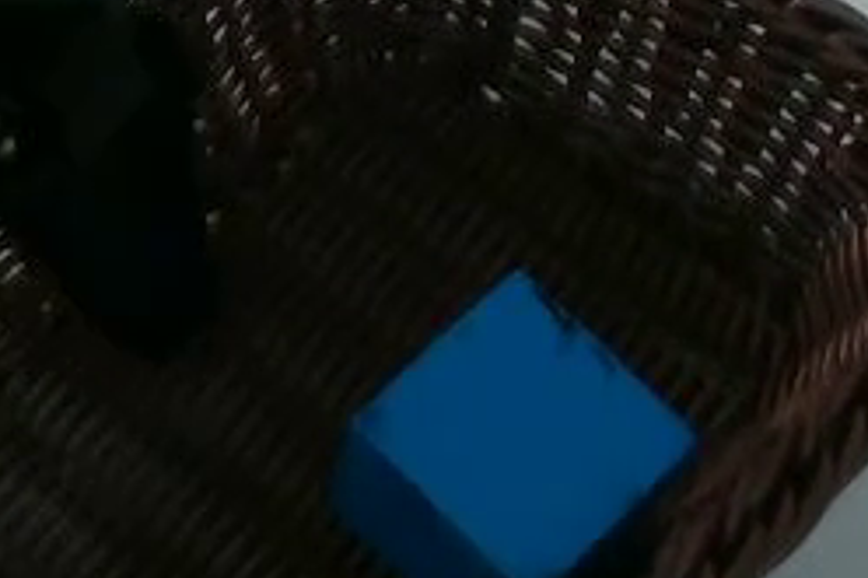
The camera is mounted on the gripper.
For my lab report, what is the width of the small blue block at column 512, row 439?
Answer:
6.3 centimeters
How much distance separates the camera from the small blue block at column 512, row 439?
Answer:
41.5 centimeters
